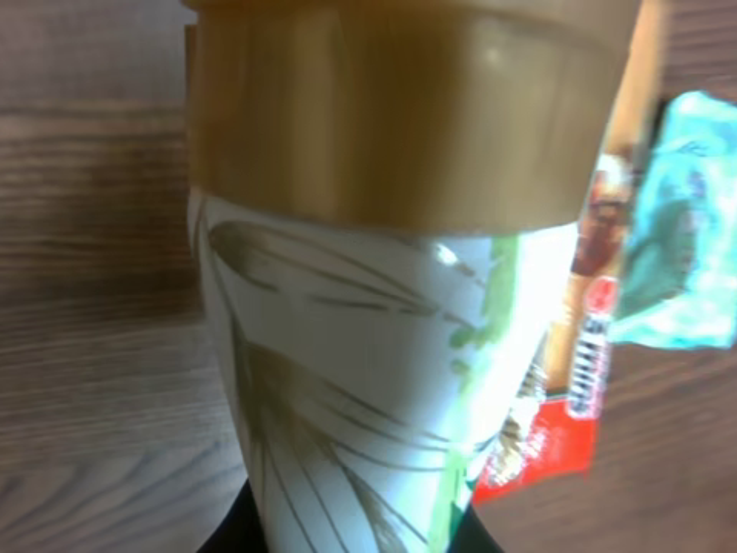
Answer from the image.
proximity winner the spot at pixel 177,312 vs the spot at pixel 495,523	the spot at pixel 177,312
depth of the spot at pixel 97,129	19.6 centimetres
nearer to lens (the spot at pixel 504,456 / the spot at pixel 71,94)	the spot at pixel 71,94
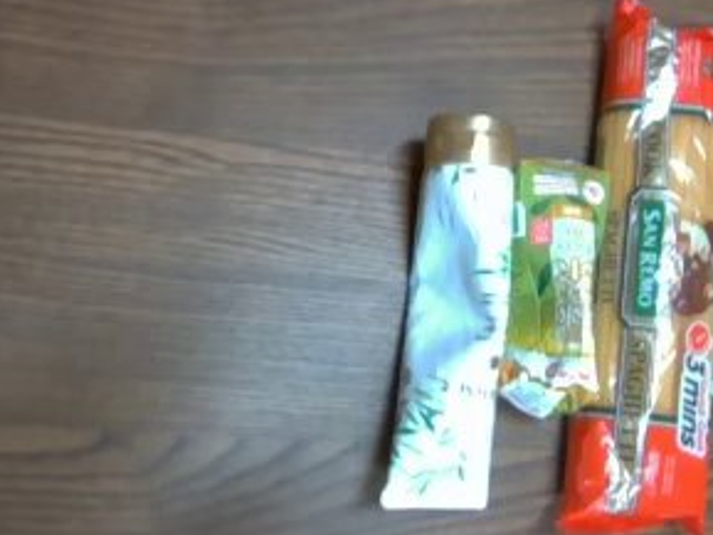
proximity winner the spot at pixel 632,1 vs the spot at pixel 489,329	the spot at pixel 489,329
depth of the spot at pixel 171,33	46.0 centimetres
